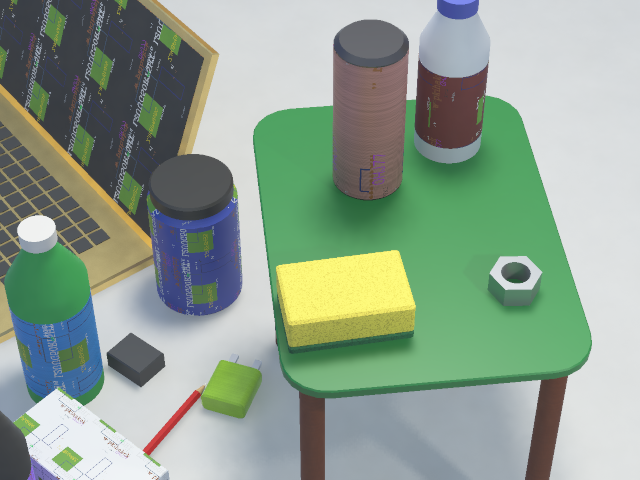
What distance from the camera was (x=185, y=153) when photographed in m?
1.344

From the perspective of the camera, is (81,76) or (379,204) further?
(81,76)

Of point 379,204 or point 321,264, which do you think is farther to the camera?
point 379,204

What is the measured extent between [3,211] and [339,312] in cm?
56.5

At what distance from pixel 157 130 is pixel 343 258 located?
1.322ft

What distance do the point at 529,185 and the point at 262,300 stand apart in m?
0.346

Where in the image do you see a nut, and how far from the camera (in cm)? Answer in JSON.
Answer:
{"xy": [514, 290], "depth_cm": 102.0}

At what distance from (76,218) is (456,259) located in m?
0.500

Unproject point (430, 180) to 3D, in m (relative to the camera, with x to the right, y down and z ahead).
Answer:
(0.084, -0.045, 1.123)

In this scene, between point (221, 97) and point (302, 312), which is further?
point (221, 97)

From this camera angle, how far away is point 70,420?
1.178 metres

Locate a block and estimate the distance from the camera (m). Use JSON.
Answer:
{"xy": [135, 359], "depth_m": 1.299}

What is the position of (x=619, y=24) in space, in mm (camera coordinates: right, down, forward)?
(339, -244, 1674)

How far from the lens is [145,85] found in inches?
54.03

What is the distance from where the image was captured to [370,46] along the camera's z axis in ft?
3.355

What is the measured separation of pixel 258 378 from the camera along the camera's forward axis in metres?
1.287

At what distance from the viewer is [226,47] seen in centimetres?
164.6

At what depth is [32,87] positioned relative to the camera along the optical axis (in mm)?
1521

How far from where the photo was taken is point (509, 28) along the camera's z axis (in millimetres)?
1670
